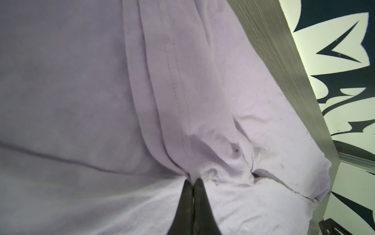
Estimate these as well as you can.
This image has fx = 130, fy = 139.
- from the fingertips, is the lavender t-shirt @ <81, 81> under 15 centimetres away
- yes
